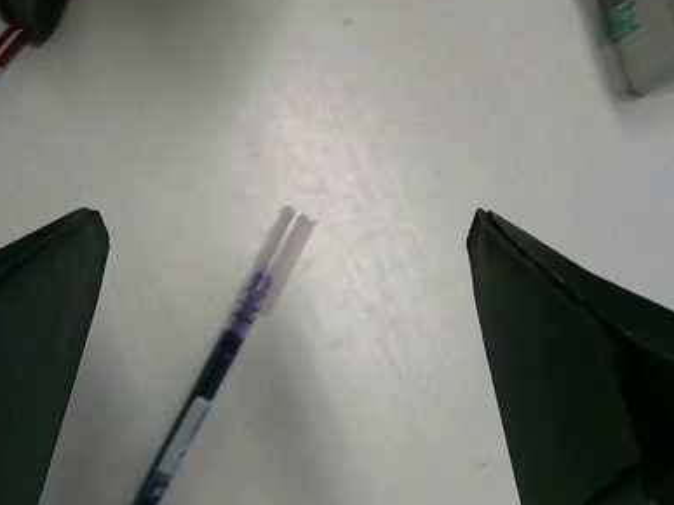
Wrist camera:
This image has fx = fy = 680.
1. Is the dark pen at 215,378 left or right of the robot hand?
Left.
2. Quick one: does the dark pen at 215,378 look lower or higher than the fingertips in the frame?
Lower.
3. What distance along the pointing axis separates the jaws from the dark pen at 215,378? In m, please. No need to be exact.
0.02 m.
